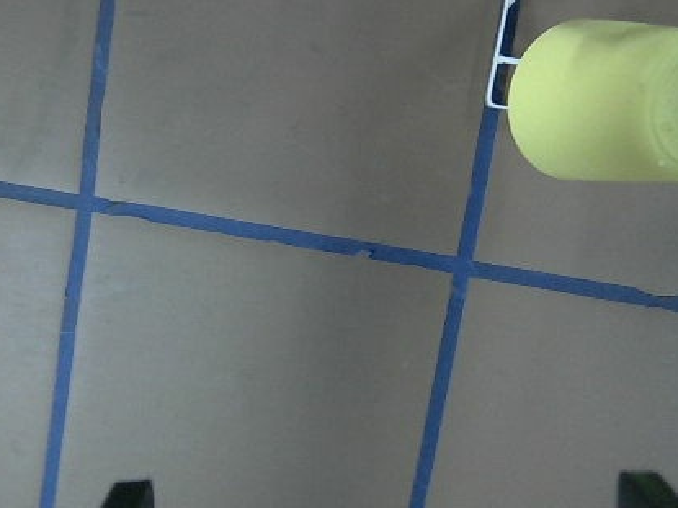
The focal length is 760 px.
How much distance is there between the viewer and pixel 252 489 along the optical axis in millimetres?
496

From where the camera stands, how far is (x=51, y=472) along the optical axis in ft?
1.661

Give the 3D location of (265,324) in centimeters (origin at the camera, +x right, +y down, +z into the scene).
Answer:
(-4.6, 4.4, 47.8)

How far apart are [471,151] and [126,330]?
0.800 ft

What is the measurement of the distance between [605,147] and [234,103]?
232 mm

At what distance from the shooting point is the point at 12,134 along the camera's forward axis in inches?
18.62

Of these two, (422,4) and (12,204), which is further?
(12,204)

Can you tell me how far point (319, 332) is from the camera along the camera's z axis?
0.476 metres

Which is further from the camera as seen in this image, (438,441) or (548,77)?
(438,441)

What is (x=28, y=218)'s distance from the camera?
481mm

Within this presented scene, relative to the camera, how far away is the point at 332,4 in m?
0.444

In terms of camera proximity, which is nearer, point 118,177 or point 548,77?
point 548,77

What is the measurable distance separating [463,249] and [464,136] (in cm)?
6.8

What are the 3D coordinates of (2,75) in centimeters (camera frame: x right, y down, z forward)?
(-21.1, -11.2, 46.8)

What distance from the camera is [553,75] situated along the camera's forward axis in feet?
1.082

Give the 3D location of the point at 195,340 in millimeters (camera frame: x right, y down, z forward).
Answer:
(-91, 55, 484)

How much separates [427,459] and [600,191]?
0.641ft

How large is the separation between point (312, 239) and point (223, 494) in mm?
178

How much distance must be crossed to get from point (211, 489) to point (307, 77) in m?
0.270

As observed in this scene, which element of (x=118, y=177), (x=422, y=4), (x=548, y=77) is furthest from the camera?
(x=118, y=177)

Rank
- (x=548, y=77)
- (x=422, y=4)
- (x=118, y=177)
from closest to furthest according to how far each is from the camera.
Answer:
1. (x=548, y=77)
2. (x=422, y=4)
3. (x=118, y=177)

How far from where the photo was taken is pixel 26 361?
49.6cm

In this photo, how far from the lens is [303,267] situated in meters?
0.471
